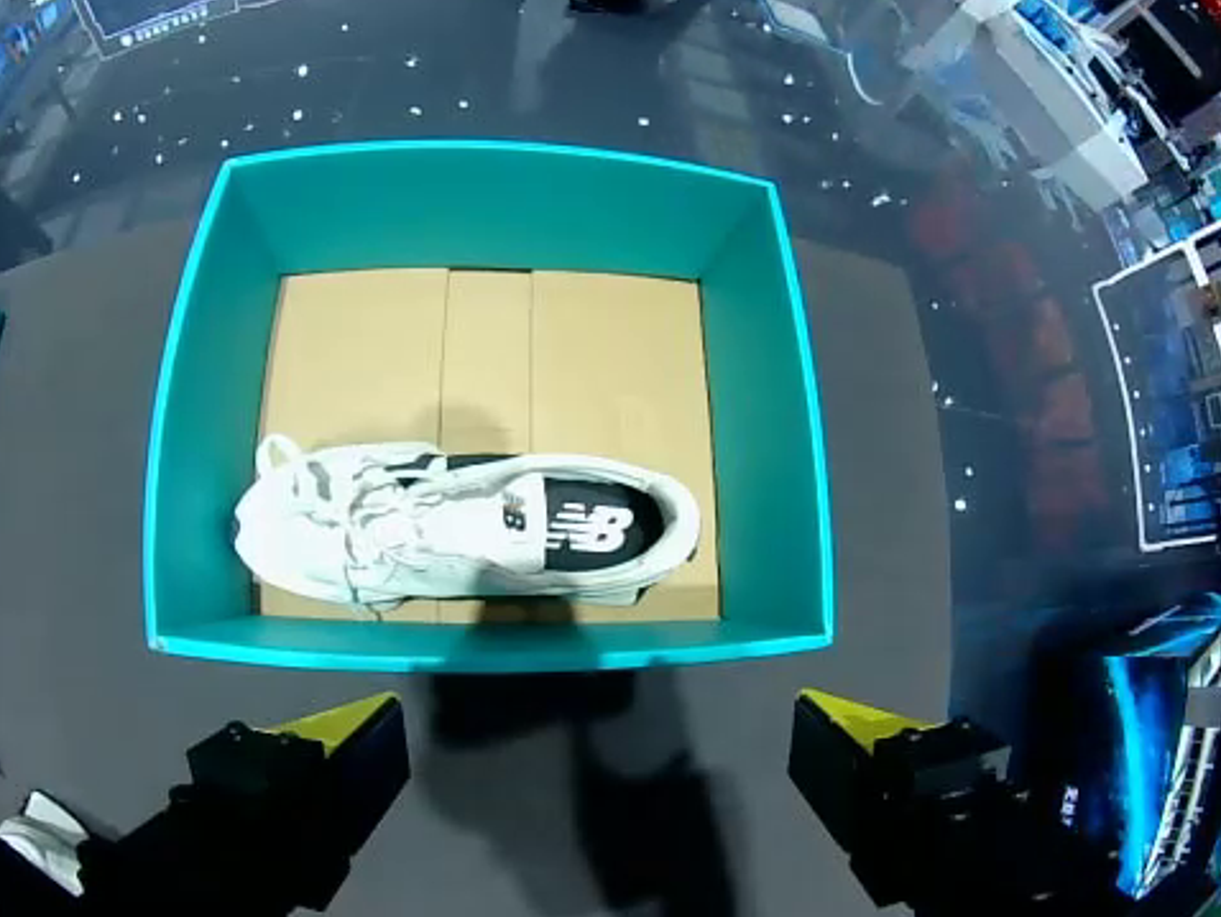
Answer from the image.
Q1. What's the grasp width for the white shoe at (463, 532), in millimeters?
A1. About 75 mm, judging by the image.

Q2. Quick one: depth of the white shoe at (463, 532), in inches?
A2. The white shoe at (463, 532) sits about 11.0 in away.

